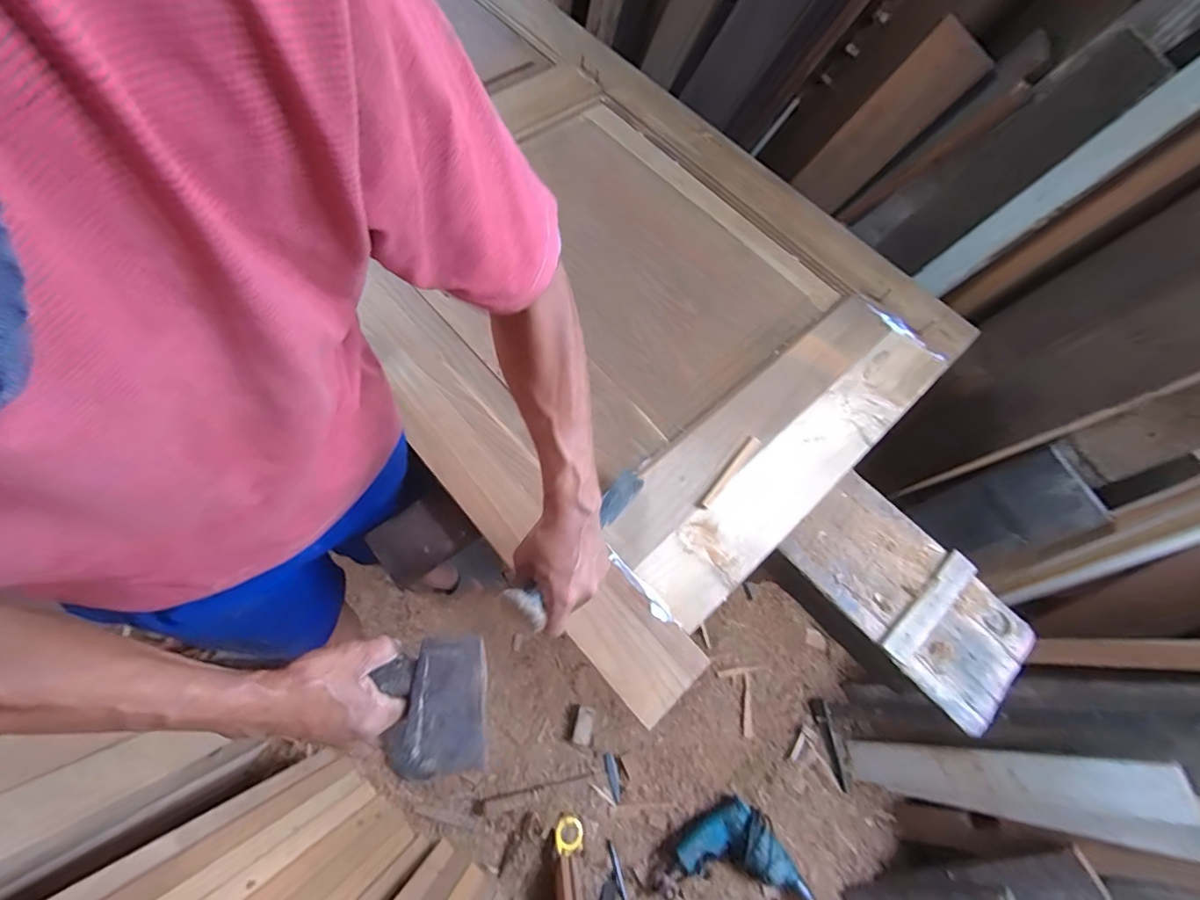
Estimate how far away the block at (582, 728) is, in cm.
117.4
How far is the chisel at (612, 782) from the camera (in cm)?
113.5
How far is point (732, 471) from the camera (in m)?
0.696
